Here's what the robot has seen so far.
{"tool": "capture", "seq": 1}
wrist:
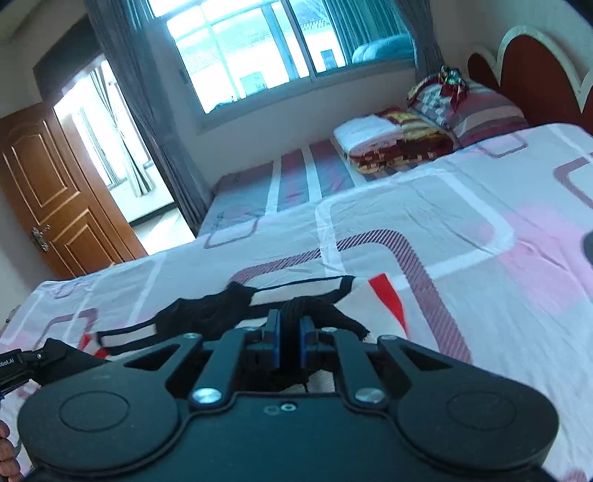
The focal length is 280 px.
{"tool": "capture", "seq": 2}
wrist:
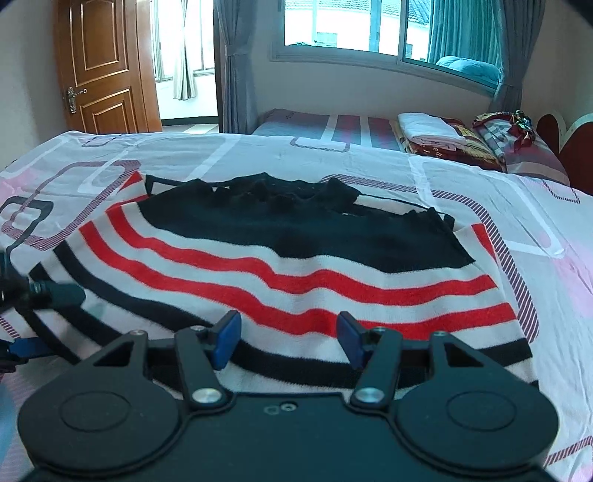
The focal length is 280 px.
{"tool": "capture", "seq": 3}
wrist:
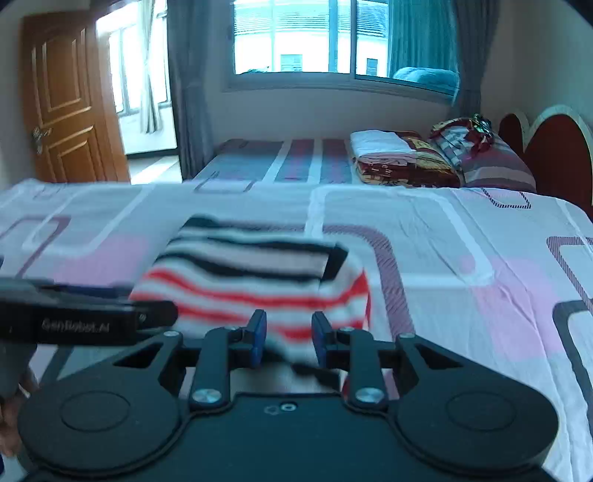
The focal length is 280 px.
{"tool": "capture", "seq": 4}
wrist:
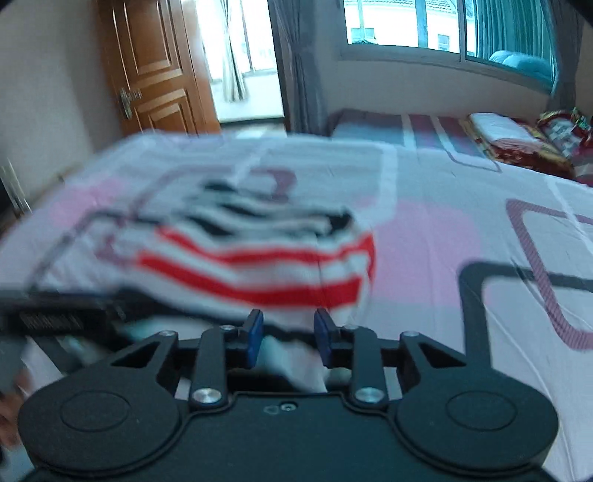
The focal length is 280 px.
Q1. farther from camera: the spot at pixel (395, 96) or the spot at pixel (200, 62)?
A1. spot at pixel (200, 62)

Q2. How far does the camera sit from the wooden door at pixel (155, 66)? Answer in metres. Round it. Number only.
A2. 1.4

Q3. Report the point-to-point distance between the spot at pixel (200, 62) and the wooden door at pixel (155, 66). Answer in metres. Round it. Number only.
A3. 0.5

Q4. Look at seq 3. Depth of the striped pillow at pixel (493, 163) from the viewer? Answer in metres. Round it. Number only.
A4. 1.0

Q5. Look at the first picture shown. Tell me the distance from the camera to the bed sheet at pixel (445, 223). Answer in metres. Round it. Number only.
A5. 0.3

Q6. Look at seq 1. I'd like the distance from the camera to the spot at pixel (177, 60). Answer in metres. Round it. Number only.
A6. 1.4

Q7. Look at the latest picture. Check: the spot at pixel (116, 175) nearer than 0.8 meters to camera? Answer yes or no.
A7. yes

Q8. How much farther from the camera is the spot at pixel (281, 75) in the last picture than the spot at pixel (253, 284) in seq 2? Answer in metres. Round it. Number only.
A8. 1.4

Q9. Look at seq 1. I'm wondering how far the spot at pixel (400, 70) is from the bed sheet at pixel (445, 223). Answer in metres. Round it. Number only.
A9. 1.8

